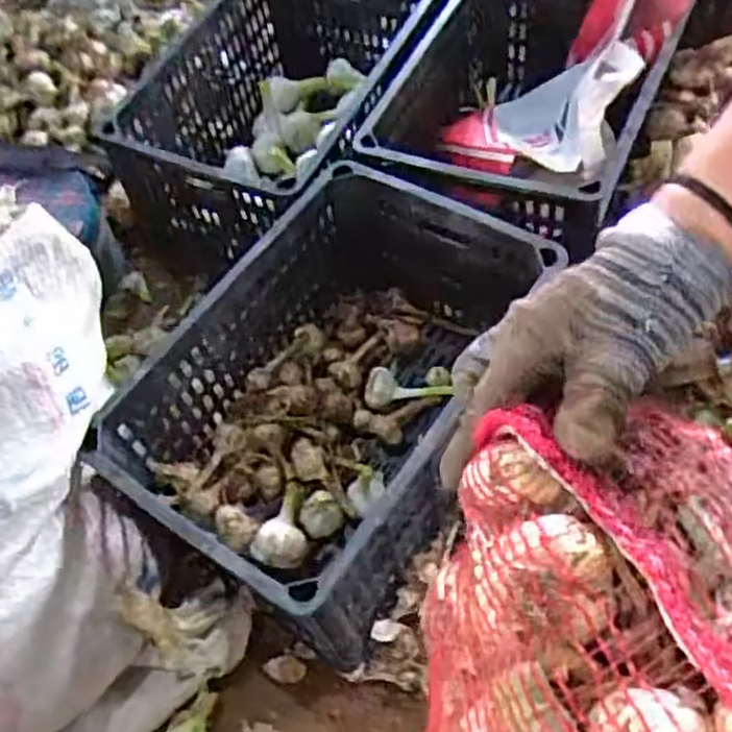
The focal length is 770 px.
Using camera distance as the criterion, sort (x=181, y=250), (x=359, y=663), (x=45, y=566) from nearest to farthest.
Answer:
(x=45, y=566)
(x=359, y=663)
(x=181, y=250)

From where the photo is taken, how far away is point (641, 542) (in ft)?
0.918

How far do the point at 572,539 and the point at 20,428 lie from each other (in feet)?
1.688

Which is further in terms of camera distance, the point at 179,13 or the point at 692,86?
the point at 179,13

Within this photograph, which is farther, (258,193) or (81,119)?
(81,119)

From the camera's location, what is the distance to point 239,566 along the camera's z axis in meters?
0.637

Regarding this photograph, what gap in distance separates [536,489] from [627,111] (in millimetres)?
660

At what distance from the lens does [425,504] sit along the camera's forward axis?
0.781 m

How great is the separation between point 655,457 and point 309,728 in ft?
1.869

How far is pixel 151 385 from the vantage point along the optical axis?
72.4 cm

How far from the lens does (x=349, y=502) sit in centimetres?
82.1

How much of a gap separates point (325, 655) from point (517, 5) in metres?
0.960

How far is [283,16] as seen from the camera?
1.169 meters

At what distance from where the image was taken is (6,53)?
1149mm

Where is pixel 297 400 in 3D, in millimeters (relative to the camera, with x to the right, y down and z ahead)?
(-78, 40, 877)

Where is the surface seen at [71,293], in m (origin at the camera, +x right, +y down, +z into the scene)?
(-0.282, -0.069, 0.738)

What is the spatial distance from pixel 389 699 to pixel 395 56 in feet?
2.907

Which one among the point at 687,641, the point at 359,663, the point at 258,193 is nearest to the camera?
the point at 687,641

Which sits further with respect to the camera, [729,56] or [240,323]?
[729,56]

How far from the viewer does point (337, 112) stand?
1.152 m

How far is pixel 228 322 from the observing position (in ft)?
2.754

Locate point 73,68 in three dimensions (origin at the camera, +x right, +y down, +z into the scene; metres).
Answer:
(-0.453, -0.461, 1.195)

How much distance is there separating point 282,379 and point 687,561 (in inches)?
25.22
